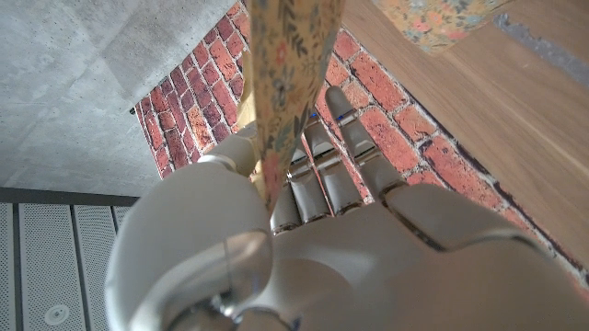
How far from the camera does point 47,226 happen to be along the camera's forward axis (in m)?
1.019

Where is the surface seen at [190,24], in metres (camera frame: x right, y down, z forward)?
(-0.416, -0.566, 0.863)

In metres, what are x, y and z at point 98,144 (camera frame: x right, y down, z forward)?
(-0.982, -0.121, 1.055)

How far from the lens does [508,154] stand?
1.205ft

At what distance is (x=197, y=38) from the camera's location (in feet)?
3.013

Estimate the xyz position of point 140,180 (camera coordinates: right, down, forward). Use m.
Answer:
(-1.023, 0.064, 1.404)

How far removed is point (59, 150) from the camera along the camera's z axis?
0.975 meters

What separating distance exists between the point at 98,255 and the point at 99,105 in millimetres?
747

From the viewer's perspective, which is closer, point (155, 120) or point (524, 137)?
point (524, 137)

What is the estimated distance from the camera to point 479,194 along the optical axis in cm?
44.5

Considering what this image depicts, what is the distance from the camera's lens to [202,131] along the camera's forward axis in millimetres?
775

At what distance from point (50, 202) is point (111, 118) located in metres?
0.569

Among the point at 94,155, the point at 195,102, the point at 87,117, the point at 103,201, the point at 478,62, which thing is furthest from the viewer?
the point at 103,201

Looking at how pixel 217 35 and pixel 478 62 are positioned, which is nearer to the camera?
pixel 478 62

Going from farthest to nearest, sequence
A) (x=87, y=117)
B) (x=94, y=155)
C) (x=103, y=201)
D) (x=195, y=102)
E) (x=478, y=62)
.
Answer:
(x=103, y=201), (x=94, y=155), (x=87, y=117), (x=195, y=102), (x=478, y=62)

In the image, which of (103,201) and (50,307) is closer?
(50,307)

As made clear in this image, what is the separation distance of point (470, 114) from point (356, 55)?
13.14 inches

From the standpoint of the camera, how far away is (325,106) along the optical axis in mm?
605

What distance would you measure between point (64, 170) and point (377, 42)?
5.019 feet

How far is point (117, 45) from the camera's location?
2.596 feet

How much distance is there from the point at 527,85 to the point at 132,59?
1.171 m

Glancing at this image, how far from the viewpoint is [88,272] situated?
104.1 centimetres

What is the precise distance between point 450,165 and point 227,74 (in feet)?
2.443
